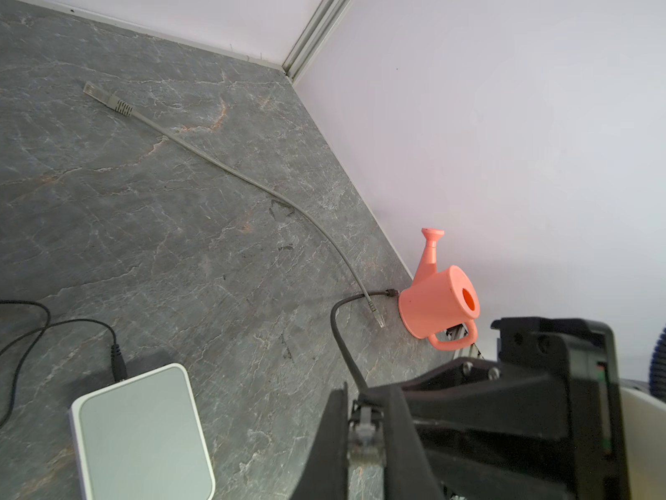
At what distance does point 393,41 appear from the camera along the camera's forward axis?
564 millimetres

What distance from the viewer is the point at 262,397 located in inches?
12.05

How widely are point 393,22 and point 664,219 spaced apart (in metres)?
0.60

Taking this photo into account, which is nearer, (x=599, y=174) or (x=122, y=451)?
(x=122, y=451)

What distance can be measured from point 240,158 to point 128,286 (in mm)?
233

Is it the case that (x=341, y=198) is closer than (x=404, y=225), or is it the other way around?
(x=341, y=198)

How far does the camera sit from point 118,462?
0.21 meters

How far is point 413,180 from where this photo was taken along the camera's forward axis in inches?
24.79

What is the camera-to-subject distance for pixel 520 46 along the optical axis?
45.9 centimetres

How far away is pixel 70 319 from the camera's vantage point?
244 millimetres

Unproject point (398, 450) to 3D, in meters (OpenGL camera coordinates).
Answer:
(0.016, -0.044, -0.066)

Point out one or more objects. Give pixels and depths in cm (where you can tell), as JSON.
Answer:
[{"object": "grey cable", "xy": [214, 159]}, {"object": "plug", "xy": [366, 436], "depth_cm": 8.2}, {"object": "white switch", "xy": [140, 432], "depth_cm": 22.6}, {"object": "pink watering can", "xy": [438, 303], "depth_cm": 47.3}, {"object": "dark cable", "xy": [338, 329]}]

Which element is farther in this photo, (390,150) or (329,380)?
(390,150)

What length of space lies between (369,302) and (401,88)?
42.6 centimetres

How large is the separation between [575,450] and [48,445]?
0.31m

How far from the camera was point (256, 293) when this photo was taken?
0.35 m

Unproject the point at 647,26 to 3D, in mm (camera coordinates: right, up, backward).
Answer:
(472, 314, -372)

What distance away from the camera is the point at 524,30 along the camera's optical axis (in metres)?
0.45
